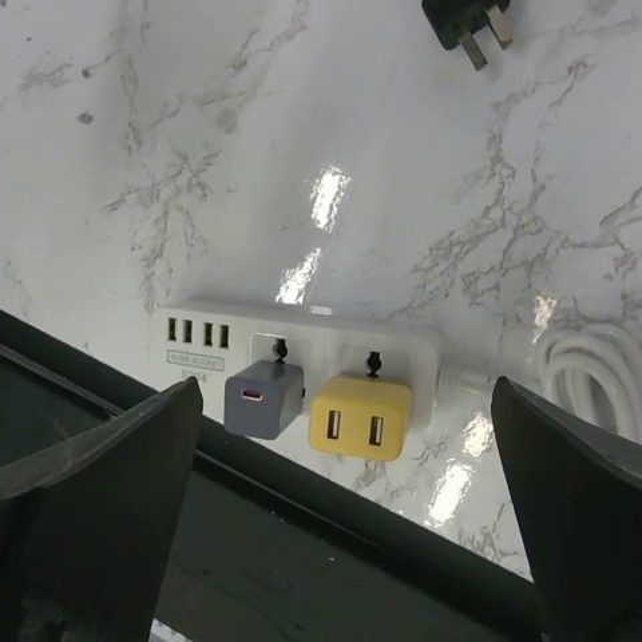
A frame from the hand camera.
distance from camera to the black plug at (455, 19)? Use a full sentence.
Answer: Measured from the camera, the black plug at (455, 19) is 225 millimeters away.
How much further along its pointing direction must the tool tip go to reach the level of the yellow adapter at (360, 415)? Use a full sentence.
Answer: To be level with the yellow adapter at (360, 415), the gripper must still advance 30 millimeters.
How far must I translate sideways so my jaws align with the yellow adapter at (360, 415)? Use a full sentence.
Answer: The left/right gap between the gripper fingers and the yellow adapter at (360, 415) measures 6 millimeters to the right.
